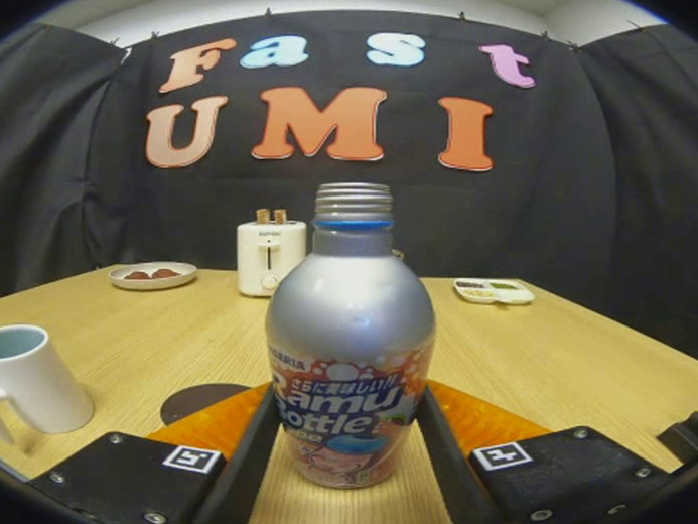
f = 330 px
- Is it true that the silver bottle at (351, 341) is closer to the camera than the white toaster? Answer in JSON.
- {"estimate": "yes"}
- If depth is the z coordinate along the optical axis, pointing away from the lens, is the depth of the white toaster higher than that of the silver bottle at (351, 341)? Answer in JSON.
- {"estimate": "yes"}
